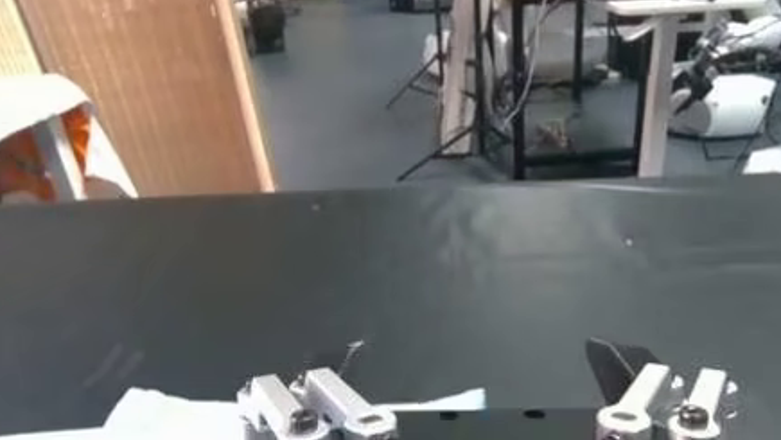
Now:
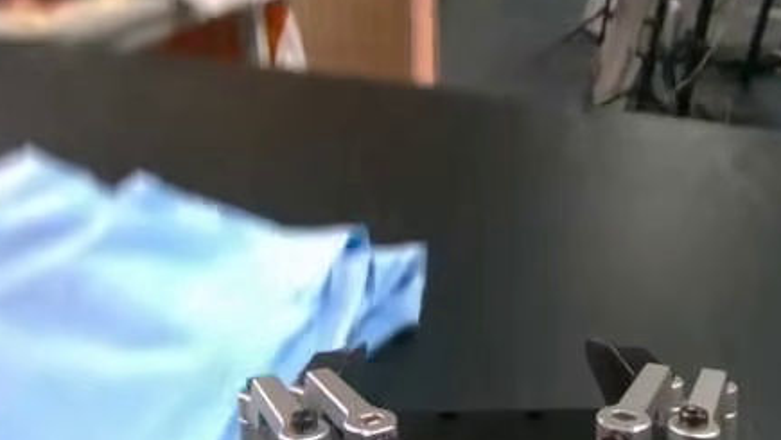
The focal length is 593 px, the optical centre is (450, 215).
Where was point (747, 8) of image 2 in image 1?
[565, 29]
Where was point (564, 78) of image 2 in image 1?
[412, 122]
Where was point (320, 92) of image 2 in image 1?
[85, 223]
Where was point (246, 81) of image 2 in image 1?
[6, 224]
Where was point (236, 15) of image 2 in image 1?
[26, 135]
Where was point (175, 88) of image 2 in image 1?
out of view
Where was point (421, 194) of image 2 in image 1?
[169, 321]
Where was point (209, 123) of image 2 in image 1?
out of view
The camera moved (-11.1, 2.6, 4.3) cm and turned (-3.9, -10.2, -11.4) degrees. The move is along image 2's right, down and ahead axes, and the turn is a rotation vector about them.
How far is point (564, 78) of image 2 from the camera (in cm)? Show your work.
Same point in image 1: (412, 122)
Lens distortion: small
Without the rotation = (412, 122) rotated by (3.9, 10.2, 11.4) degrees = (541, 84)
Parallax in x = 541 - 564 = -23 px
Pixels from centre = 541 - 450 = 91 px
Depth = (focal length · move right - pixels from centre · move ahead) / parallax = (593 · (-11.1) - 91 · 4.3) / (-23) = (-6582.3 - 391.3) / (-23) = -6973.6 / (-23) = 303.2 cm
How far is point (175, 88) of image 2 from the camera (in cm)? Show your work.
Same point in image 1: out of view, so can't triangulate
Depth by eye ≈ 56.7 cm
